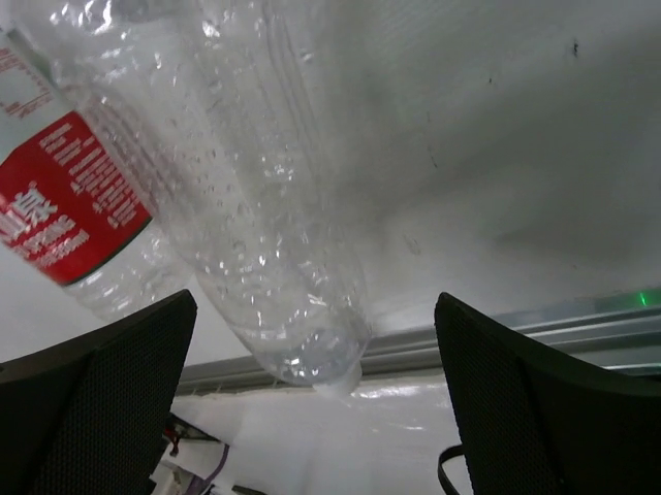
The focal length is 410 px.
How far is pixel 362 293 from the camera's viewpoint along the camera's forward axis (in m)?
0.218

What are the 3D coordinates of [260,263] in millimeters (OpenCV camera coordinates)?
(-38, 5, 222)

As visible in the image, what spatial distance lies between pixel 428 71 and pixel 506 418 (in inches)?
3.93

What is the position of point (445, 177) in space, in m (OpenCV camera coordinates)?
(0.043, -0.028, 0.150)

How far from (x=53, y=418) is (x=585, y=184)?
16.0cm

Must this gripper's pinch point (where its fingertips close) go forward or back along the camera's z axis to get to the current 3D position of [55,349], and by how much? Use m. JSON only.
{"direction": "back", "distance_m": 0.057}

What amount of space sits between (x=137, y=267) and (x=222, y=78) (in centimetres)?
9.9

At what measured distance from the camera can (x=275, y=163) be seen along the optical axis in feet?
0.558

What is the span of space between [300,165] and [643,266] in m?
0.139

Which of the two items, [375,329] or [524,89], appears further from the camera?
[375,329]

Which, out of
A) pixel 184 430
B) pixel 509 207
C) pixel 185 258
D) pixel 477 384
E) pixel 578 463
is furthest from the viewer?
pixel 184 430

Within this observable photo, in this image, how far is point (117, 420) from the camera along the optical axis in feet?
0.317

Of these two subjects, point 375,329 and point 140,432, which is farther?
point 375,329

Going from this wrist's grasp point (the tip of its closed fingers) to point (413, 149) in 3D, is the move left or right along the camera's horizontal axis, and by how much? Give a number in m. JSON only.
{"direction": "right", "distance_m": 0.036}

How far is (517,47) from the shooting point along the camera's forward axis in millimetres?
112

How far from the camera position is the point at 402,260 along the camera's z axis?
0.190 meters

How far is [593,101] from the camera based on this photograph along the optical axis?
116mm

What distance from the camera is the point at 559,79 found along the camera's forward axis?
0.378 feet

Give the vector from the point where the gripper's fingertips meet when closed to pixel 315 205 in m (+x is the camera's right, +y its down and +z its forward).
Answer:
(0.000, -0.038, 0.031)

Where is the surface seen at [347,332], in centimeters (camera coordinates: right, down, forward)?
(1.0, 4.5, 23.3)

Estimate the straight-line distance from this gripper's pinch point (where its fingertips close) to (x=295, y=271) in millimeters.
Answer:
72

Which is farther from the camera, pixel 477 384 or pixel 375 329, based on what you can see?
pixel 375 329

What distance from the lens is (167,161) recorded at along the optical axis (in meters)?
0.187

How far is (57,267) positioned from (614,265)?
0.223 metres

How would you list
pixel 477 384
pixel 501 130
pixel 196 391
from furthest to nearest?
pixel 196 391, pixel 501 130, pixel 477 384

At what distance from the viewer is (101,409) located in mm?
90

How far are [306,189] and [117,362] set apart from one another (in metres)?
0.104
